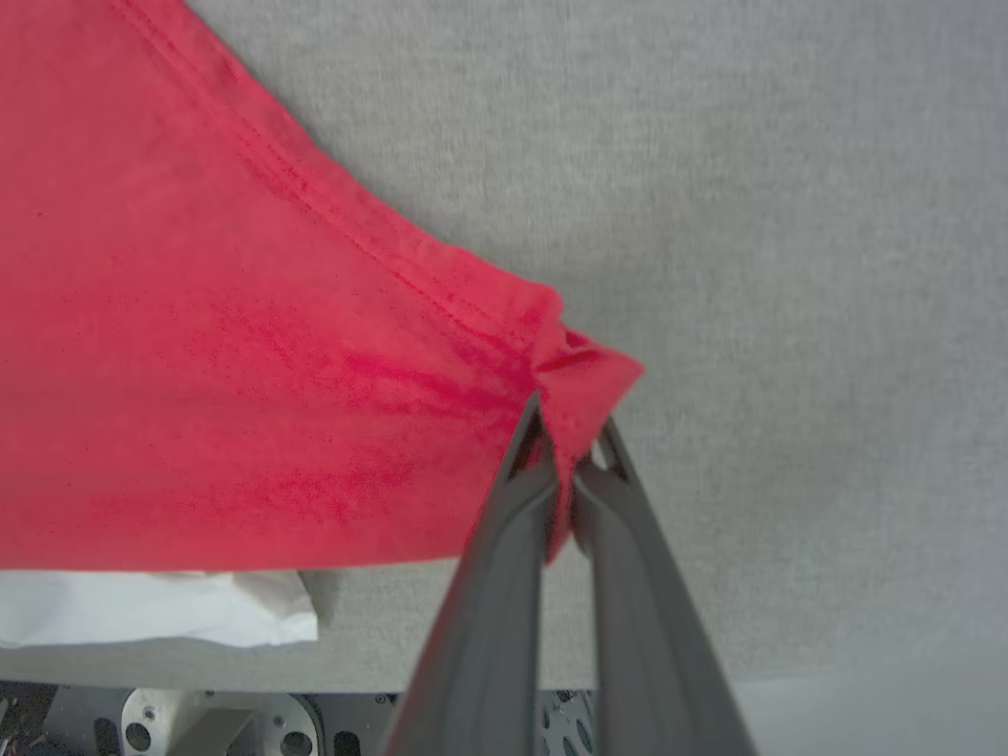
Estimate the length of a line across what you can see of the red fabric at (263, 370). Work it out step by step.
Real span ≈ 15.6 cm
Edge pixels: (263, 90), (263, 567)
Span in the image = 567 - 90 = 477 px
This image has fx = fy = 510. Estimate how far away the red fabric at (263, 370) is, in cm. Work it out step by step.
Distance from the camera = focal length · real span / span in the image = 510 · 15.6 / 477 = 16.7 cm
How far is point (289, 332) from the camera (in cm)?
16.5
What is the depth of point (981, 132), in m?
0.17
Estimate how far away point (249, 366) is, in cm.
16.7
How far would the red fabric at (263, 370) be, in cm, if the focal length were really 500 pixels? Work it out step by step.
Distance from the camera = focal length · real span / span in the image = 500 · 15.6 / 477 = 16.4 cm
